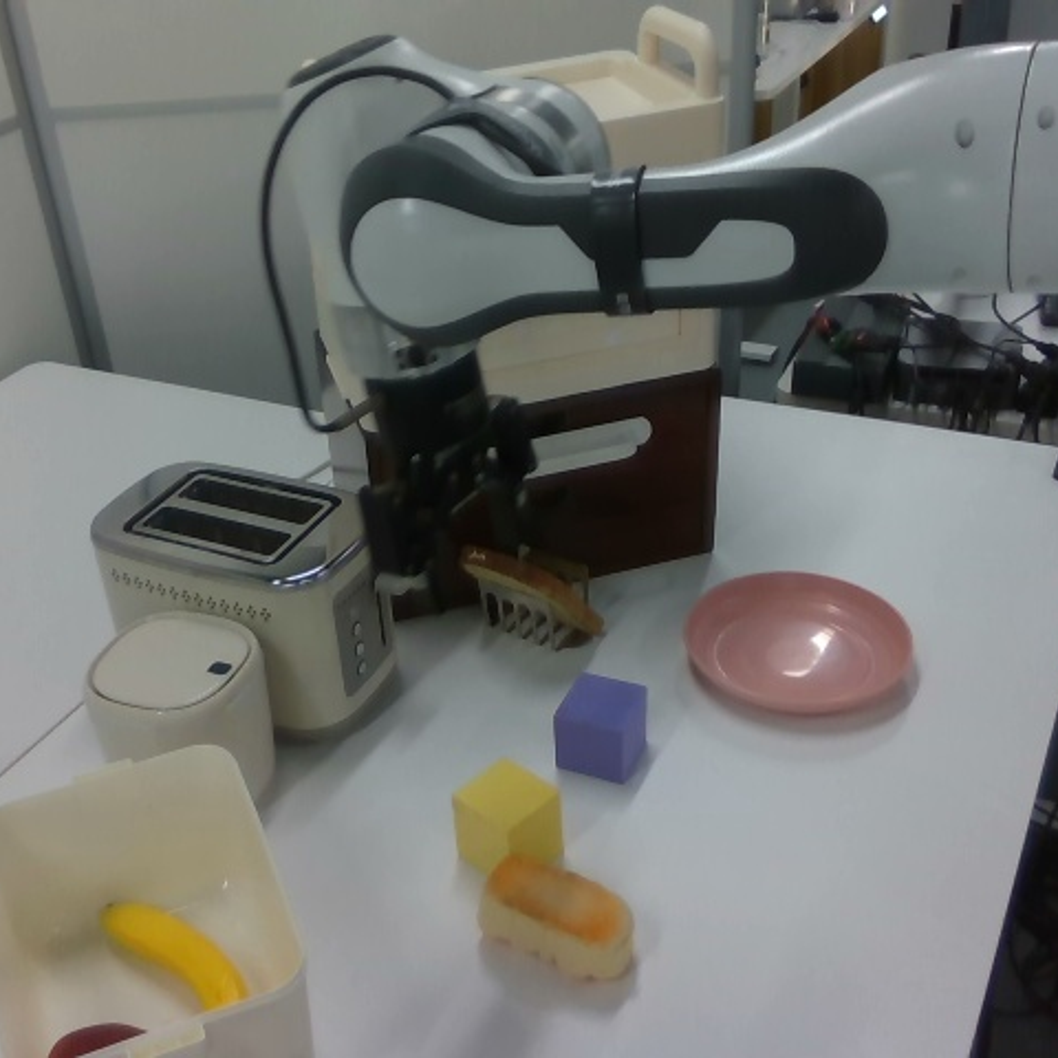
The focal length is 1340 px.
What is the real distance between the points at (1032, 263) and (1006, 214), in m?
0.027
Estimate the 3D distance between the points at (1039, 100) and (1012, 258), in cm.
6.7
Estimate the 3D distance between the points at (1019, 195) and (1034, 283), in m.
0.049
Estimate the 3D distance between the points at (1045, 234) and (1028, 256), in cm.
1.4
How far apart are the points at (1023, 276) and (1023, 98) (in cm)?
7.7
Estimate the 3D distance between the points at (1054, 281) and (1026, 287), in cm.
1.5
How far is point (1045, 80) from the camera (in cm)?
56.9
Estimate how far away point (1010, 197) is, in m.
0.574
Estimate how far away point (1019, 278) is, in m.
0.602
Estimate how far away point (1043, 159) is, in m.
0.564
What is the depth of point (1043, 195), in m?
0.567
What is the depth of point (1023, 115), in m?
0.568
